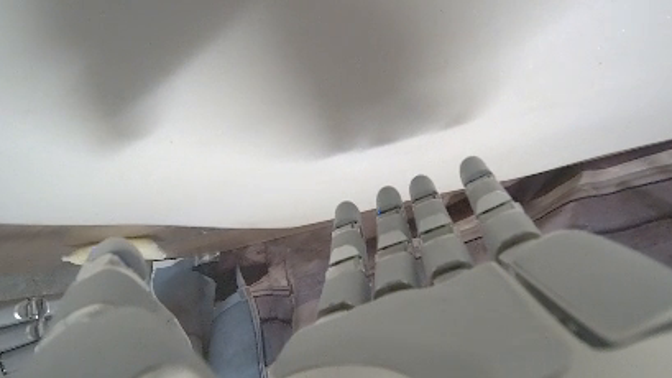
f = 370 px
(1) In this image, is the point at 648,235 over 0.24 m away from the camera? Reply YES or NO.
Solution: YES
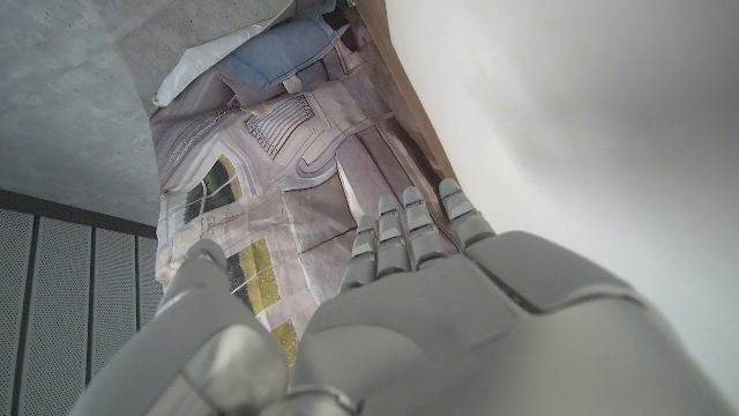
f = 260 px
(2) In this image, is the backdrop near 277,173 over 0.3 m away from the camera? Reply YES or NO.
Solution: YES
